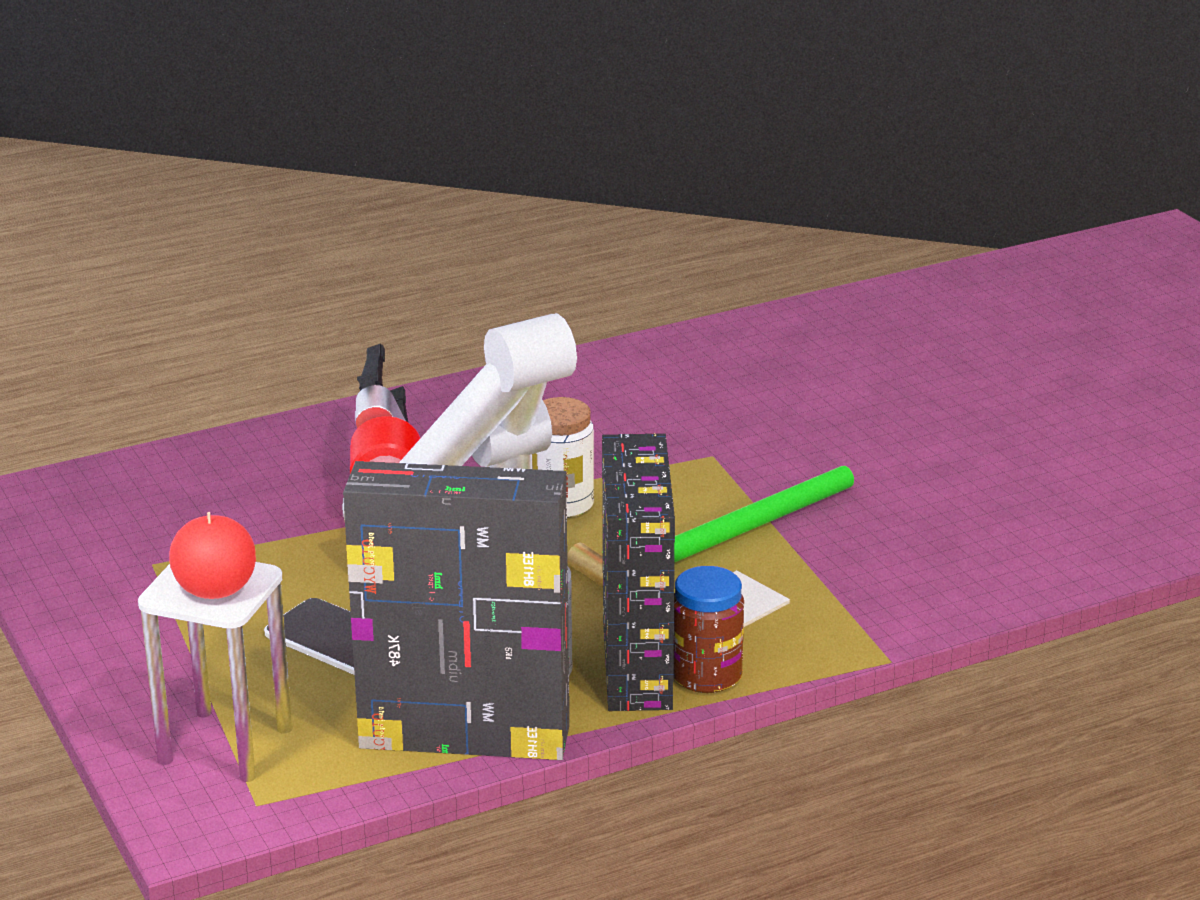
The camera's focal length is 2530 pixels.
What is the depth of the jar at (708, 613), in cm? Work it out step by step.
Actual size ~ 11.9 cm
Opposite edges: (707, 692), (709, 566)
Apparent size = sqrt((709 - 707)**2 + (692 - 566)**2) = 126 px
Distance = focal length * actual size / apparent size = 2530 * 11.9 / 126 = 238.9 cm
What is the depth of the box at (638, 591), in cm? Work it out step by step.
Actual size ~ 26.0 cm
Opposite edges: (638, 434), (638, 710)
Apparent size = 710 - 434 = 276 px
Distance = focal length * actual size / apparent size = 2530 * 26.0 / 276 = 238.3 cm
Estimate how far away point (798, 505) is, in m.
2.680
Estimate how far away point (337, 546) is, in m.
2.635
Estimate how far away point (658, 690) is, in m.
2.361
